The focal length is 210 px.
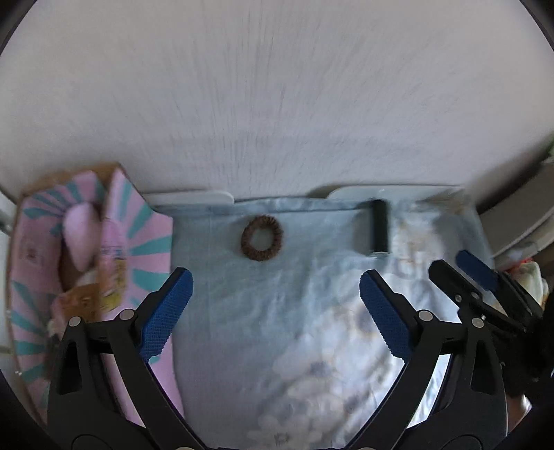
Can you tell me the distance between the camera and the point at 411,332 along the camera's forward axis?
0.197ft

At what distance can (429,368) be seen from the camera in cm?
4.2

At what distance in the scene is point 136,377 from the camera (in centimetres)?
4.1

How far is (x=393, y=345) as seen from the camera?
0.222 feet

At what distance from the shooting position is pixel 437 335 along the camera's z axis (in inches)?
2.14

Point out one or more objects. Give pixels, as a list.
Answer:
- brown hair tie [262, 237]
- pale blue floral cloth [305, 312]
- plain wall [277, 104]
- black tube [378, 228]
- cardboard box [113, 167]

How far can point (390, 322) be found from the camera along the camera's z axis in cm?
7.4
